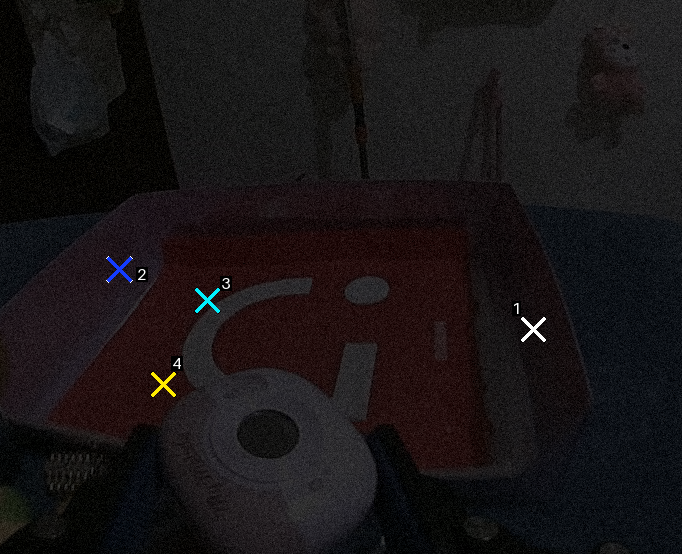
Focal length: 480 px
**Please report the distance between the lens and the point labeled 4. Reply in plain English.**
Maybe 0.280 metres.

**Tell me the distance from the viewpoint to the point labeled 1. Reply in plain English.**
Roughly 0.261 metres.

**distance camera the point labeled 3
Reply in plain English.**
It's about 0.361 metres away.

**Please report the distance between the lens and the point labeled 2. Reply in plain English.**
I'd say 0.373 metres.

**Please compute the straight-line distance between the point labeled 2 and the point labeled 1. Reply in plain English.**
Around 0.320 metres, point to point.

